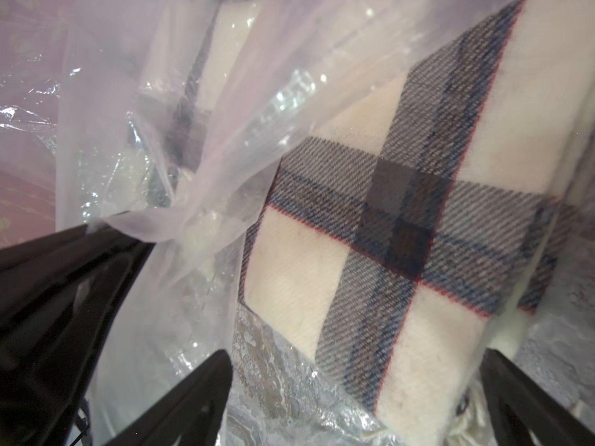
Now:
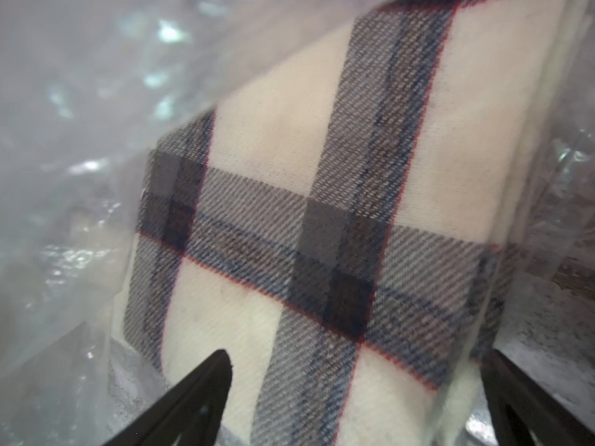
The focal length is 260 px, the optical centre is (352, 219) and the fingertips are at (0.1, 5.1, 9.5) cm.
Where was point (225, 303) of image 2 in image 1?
[300, 243]
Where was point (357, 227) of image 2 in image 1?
[421, 182]
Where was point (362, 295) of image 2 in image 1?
[421, 241]
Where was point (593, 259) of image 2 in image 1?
out of view
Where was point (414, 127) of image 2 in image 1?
[482, 93]
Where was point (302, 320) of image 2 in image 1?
[366, 261]
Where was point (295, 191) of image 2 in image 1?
[368, 151]
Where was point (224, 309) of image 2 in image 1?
[299, 249]
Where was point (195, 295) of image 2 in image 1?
[275, 236]
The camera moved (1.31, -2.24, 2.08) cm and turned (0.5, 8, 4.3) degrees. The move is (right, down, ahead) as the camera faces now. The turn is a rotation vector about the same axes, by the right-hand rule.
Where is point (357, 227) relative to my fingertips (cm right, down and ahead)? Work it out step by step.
Same point in image 1: (421, 182)
Lens distortion: small
With the camera's turn undone = (421, 182) rotated by (-0.5, -8, -4.3) degrees = (380, 182)
Shift in y = 182 - 227 = -45 px
Pixels from centre = 182 - 219 = -37 px
Depth = (focal length * move down - pixels from centre * move ahead) / shift = (260 * (-2.24) - (-37) * 2.08) / (-45) = (-582.4 - (-76.96)) / (-45) = -505.44 / (-45) = 11.2 cm
Right of the camera = (x - centre x) * depth / focal length = (357 - 352) * 11.2 / 260 = 0.2 cm
Down from the camera = (y - centre y) * depth / focal length = (227 - 219) * 11.2 / 260 = 0.3 cm
Offset = (right, down, depth) - fingertips = (0.2, 0.3, 11.2) - (0.1, 5.1, 9.5) = (0.1, -4.8, 1.7) cm
Between the fingers? no
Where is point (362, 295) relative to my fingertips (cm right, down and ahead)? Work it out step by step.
Same point in image 1: (421, 241)
Lens distortion: small
With the camera's turn undone = (421, 241) rotated by (-0.5, -8, -4.3) degrees = (385, 239)
Shift in y = 239 - 295 = -56 px
Pixels from centre = 239 - 219 = 20 px
Depth = (focal length * move down - pixels from centre * move ahead) / shift = (260 * (-2.24) - 20 * 2.08) / (-56) = (-582.4 - 41.6) / (-56) = -624 / (-56) = 11.1 cm
Right of the camera = (x - centre x) * depth / focal length = (362 - 352) * 11.1 / 260 = 0.4 cm
Down from the camera = (y - centre y) * depth / focal length = (295 - 219) * 11.1 / 260 = 3.2 cm
Offset = (right, down, depth) - fingertips = (0.4, 3.2, 11.1) - (0.1, 5.1, 9.5) = (0.3, -1.9, 1.6) cm
Between the fingers? no
